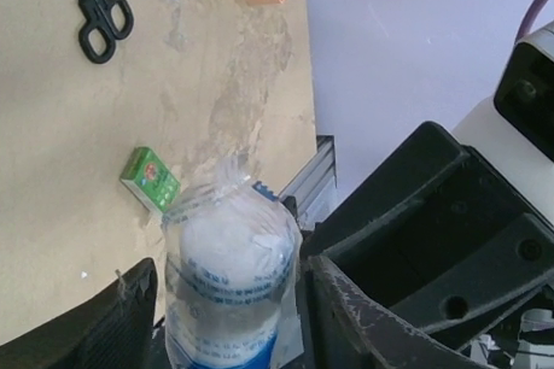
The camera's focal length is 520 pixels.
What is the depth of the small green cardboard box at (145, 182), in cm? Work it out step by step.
True span ≈ 3.7 cm
Opposite edges: (134, 193), (164, 165)
Span in the image = sqrt((164 - 134)^2 + (193 - 165)^2) = 41 px
Depth = focal length * true span / span in the image = 520 * 3.7 / 41 = 46.9 cm
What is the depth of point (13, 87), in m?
0.332
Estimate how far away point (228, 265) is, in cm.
12.5
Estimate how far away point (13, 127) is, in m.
0.334
